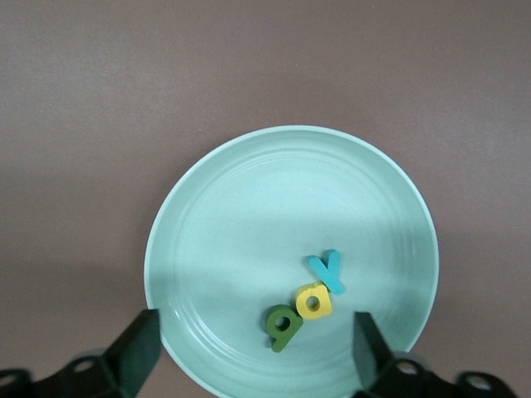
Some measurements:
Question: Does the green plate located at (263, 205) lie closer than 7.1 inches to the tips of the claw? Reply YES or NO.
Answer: YES.

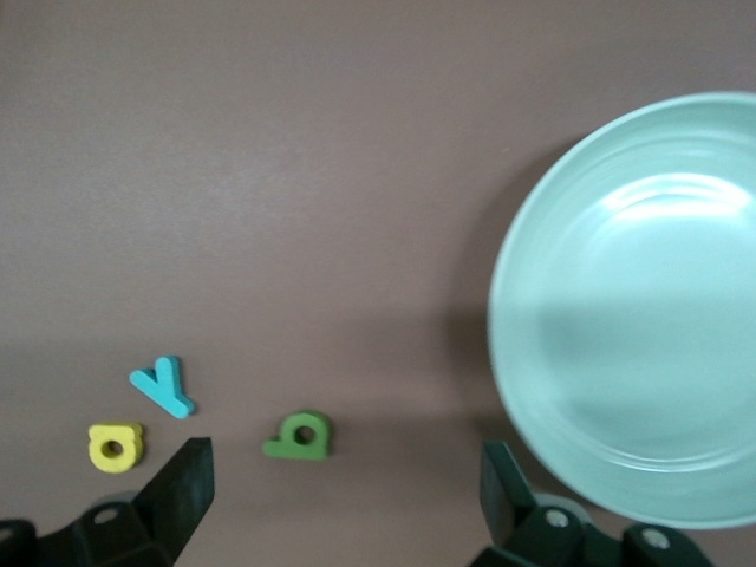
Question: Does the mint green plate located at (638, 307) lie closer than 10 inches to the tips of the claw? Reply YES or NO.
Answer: YES.

